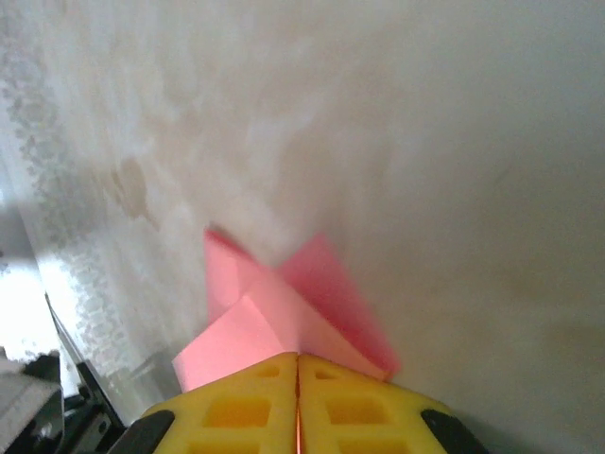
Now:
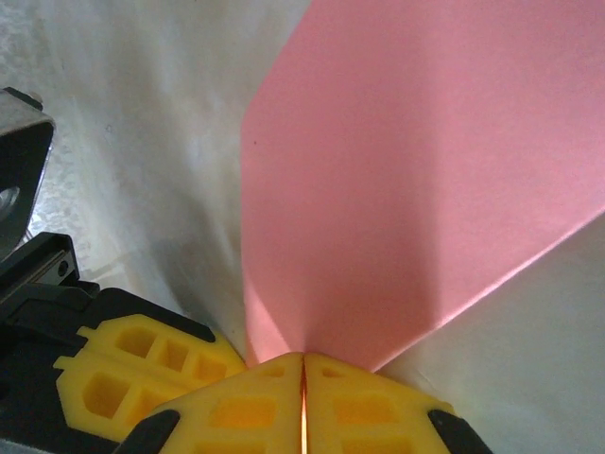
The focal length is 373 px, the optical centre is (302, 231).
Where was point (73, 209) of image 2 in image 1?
[106, 348]
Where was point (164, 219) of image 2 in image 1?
[159, 386]
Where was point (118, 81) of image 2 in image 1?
[122, 302]
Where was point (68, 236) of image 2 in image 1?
[102, 404]
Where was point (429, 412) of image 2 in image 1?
on the gripper
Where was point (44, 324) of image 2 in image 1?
out of view
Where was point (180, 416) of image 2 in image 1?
on the gripper
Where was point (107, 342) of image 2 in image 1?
out of view
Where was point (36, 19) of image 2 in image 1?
[70, 234]
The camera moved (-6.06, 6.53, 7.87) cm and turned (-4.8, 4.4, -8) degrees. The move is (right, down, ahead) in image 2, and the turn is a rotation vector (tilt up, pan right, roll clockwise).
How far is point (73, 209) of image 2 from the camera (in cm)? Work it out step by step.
In image 1: (106, 348)
Lens distortion: small
With the camera's turn undone = (106, 348) rotated by (4.8, -4.4, 8) degrees = (59, 288)
Parallax in y = 288 - 209 = 79 px
Pixels from centre = 288 - 231 = 57 px
Depth = (focal length · move down - pixels from centre · move ahead) / parallax = (373 · 6.53 - 57 · 7.87) / 79 = (2435.69 - 448.59) / 79 = 1987.1 / 79 = 25.2 cm
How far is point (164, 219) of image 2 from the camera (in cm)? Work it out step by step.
In image 1: (159, 386)
Lens distortion: small
With the camera's turn undone = (159, 386) rotated by (4.8, -4.4, 8) degrees = (111, 332)
Parallax in y = 332 - 219 = 113 px
Pixels from centre = 332 - 231 = 101 px
Depth = (focal length · move down - pixels from centre · move ahead) / parallax = (373 · 6.53 - 101 · 7.87) / 113 = (2435.69 - 794.87) / 113 = 1640.82 / 113 = 14.5 cm
